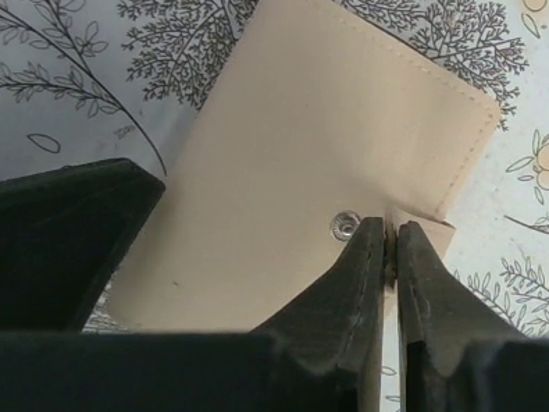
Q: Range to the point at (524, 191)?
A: Approx. 0.192 m.
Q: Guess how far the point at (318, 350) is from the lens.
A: Approx. 0.075 m.
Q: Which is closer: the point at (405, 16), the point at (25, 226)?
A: The point at (25, 226).
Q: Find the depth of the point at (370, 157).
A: Approx. 0.165 m.
